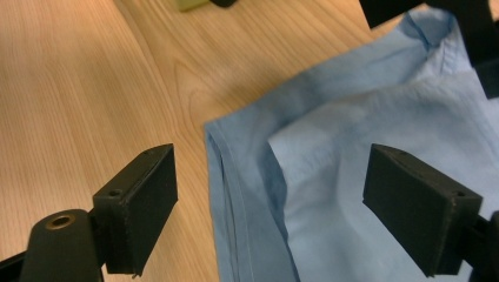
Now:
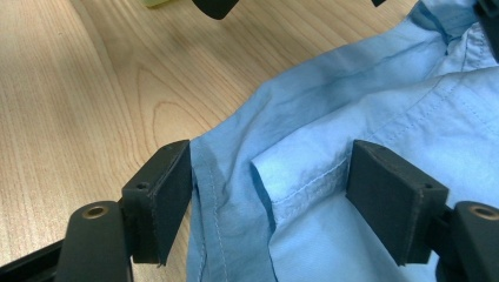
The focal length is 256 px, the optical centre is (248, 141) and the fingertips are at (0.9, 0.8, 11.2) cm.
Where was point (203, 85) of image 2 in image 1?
[228, 78]
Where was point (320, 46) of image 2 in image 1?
[325, 49]
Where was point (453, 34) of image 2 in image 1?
[432, 42]
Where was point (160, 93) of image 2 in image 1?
[194, 84]
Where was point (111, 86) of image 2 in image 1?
[154, 77]
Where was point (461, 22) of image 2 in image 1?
[439, 33]
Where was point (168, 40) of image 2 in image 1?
[198, 40]
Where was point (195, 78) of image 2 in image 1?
[222, 72]
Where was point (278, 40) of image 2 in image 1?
[289, 42]
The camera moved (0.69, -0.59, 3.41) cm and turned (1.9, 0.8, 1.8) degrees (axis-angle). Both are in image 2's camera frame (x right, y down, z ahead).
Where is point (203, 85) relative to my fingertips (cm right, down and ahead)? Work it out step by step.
In image 1: (228, 78)
Lens distortion: small
Without the rotation = (228, 78) rotated by (-1.9, -0.8, -1.8) degrees = (223, 88)
Shift in x = 223 − 203 = 20 px
Pixels from centre = 223 − 248 = -25 px
Depth = (focal length × move right − pixels from centre × move ahead) ÷ shift = (256 × 0.69 − (-25) × 3.41) ÷ 20 = (176.64 − (-85.25)) ÷ 20 = 261.89 ÷ 20 = 13.1 cm
Right of the camera = (x − centre x) × depth ÷ focal length = (203 − 248) × 13.1 ÷ 256 = -2.3 cm
Down from the camera = (y − centre y) × depth ÷ focal length = (85 − 141) × 13.1 ÷ 256 = -2.9 cm
From the fingertips = (right, down, depth) − fingertips = (-2.3, -2.9, 13.1) − (0.9, 0.8, 11.2) = (-3.2, -3.7, 1.9) cm
Between the fingers? no
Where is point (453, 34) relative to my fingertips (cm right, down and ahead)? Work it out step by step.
In image 1: (432, 42)
Lens distortion: small
Without the rotation = (432, 42) rotated by (-1.9, -0.8, -1.8) degrees = (421, 47)
Shift in x = 421 − 453 = -32 px
Pixels from centre = 421 − 248 = 173 px
Depth = (focal length × move right − pixels from centre × move ahead) ÷ shift = (256 × 0.69 − 173 × 3.41) ÷ (-32) = (176.64 − 589.93) ÷ (-32) = -413.29 ÷ (-32) = 12.9 cm
Right of the camera ≈ 10.5 cm
Down from the camera ≈ -5.5 cm
From the fingertips = (right, down, depth) − fingertips = (10.5, -5.5, 12.9) − (0.9, 0.8, 11.2) = (9.6, -6.3, 1.7) cm
Between the fingers? no
